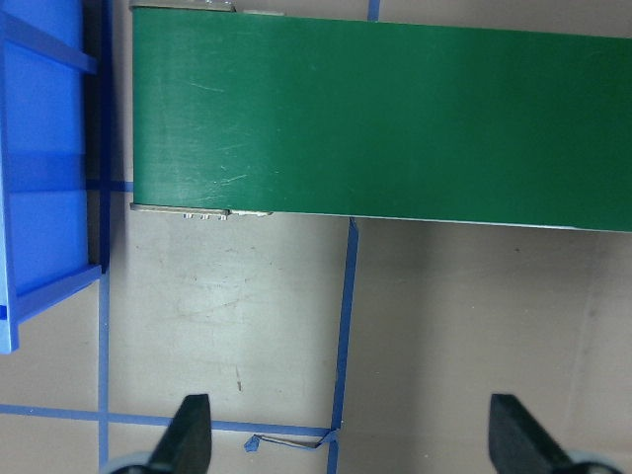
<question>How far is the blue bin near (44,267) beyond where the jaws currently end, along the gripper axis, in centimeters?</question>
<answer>20.7</answer>
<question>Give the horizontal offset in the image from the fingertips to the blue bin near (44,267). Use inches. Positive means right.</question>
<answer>-9.2</answer>
